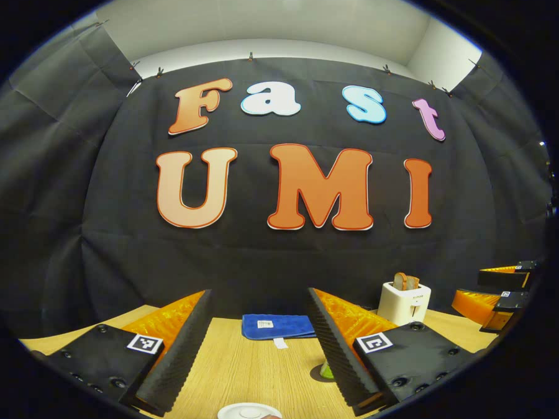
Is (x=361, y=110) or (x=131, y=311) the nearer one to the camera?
(x=131, y=311)

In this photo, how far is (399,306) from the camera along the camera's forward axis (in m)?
0.424

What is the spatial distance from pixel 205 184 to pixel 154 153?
297mm

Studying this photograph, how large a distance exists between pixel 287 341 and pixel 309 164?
0.646 metres

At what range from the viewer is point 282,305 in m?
0.620

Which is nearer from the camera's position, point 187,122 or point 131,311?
point 131,311

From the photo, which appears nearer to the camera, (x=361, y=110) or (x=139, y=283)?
(x=139, y=283)

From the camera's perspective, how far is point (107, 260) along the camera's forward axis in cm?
53.0

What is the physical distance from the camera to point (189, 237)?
24.47 inches

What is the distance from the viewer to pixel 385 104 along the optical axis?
2.303 feet

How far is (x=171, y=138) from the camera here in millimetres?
667

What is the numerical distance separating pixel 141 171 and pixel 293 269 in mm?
710

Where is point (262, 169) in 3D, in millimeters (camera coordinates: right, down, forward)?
(-56, -154, 651)

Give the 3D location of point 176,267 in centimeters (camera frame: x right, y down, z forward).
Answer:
(-35.9, 23.7, 61.0)

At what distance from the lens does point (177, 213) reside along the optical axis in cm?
62.3

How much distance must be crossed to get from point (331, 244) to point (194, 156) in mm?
591

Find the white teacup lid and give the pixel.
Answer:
[249,413]

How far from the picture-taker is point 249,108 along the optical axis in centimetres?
68.8
